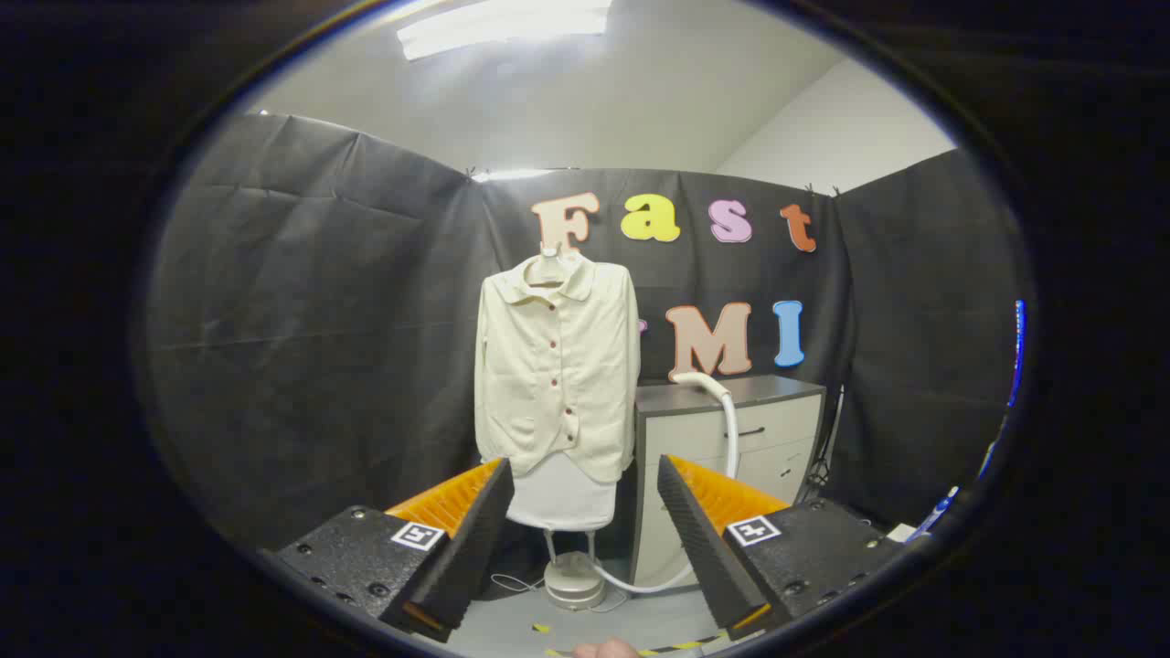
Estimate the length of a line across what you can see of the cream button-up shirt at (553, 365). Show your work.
Real span ≈ 41.6 cm
Endpoints: (476, 360), (638, 371)
Span in pixels = sqrt((638 - 476)^2 + (371 - 360)^2) = 162 px
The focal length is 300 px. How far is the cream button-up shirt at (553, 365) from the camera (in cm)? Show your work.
Distance = focal length * real span / span in pixels = 300 * 41.6 / 162 = 77.0 cm
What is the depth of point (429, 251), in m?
0.82
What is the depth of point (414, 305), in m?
0.76
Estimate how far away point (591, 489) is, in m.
0.67
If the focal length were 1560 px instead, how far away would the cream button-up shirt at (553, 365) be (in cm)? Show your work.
Distance = focal length * real span / span in pixels = 1560 * 41.6 / 162 = 400.6 cm
